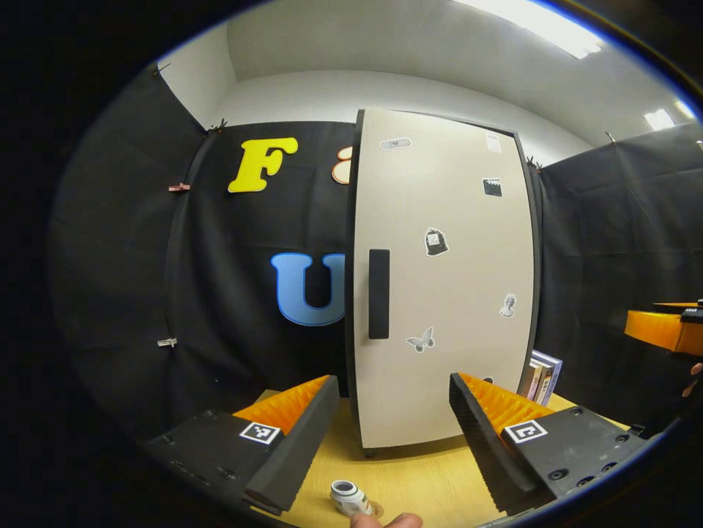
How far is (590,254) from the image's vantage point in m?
0.773

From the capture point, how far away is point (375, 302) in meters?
0.378

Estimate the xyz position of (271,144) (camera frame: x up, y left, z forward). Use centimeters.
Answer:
(61.5, 39.4, 90.8)

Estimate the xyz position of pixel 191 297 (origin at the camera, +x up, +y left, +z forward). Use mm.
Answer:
(-149, 675, 802)

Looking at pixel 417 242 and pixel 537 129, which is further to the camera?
pixel 537 129

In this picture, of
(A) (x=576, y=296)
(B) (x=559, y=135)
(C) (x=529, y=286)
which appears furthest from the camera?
(B) (x=559, y=135)

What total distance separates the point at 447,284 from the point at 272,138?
1.044m

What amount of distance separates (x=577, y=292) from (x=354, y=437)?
1.314 meters

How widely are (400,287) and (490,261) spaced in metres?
0.183

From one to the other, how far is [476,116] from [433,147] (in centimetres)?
110.1

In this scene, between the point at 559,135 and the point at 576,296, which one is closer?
the point at 576,296

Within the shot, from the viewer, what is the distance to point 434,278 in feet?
1.277

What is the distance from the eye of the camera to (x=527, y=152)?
979 mm

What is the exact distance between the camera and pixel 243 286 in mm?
843

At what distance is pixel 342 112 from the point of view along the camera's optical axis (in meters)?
0.979

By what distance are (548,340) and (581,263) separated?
0.522 meters

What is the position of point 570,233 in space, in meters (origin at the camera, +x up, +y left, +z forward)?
(0.200, -1.172, 0.845)

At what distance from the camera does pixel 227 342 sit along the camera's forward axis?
0.816m

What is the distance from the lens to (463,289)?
38.5 cm

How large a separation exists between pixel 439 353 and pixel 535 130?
176.9 centimetres

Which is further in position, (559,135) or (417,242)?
(559,135)

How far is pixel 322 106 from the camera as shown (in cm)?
97.7

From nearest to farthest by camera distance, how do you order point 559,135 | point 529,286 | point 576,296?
1. point 529,286
2. point 576,296
3. point 559,135
